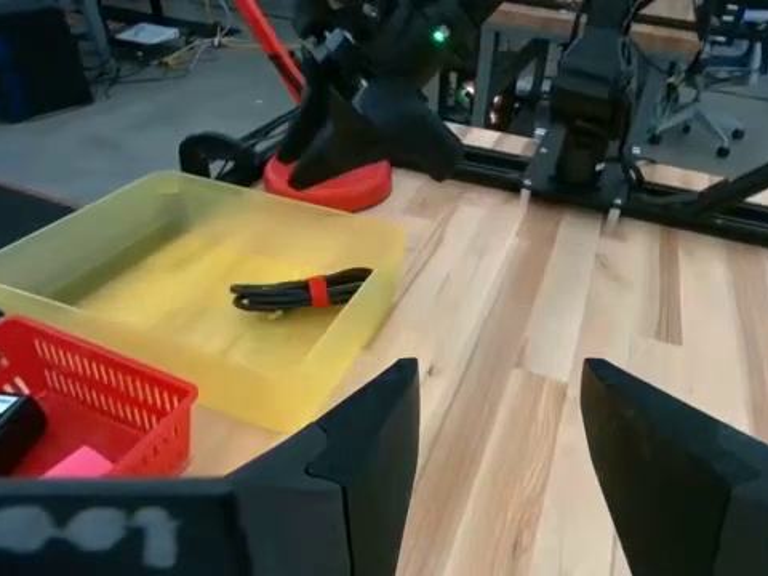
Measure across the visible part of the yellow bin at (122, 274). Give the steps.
Physical size ≈ 25.8 cm
Edges: (54, 225), (368, 340)
Size in the image = √((368 − 54)² + (340 − 225)²) = 334 px
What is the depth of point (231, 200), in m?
0.47
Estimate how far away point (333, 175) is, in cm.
35.1
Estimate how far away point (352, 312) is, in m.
0.36
